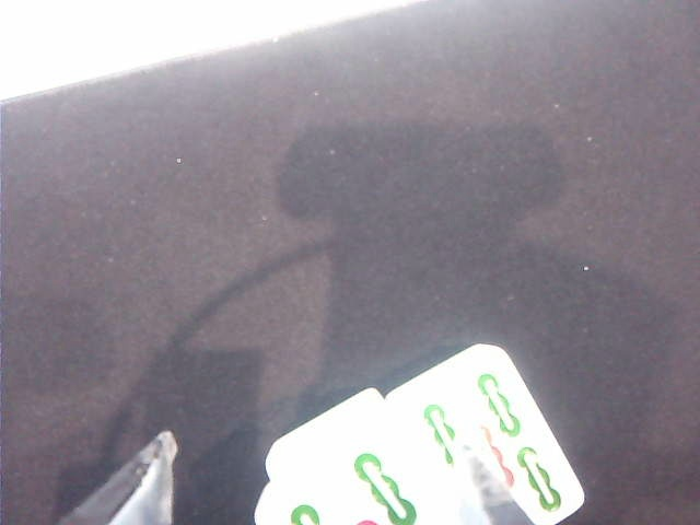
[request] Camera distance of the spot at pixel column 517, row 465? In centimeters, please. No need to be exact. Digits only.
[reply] 13
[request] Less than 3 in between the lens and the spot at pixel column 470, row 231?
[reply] No
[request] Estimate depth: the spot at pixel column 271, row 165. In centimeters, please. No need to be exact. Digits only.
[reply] 15
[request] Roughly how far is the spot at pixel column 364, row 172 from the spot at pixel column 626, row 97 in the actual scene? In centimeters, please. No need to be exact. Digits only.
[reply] 9
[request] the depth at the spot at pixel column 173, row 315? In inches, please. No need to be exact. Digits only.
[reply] 6
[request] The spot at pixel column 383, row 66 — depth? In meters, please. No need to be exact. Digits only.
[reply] 0.16
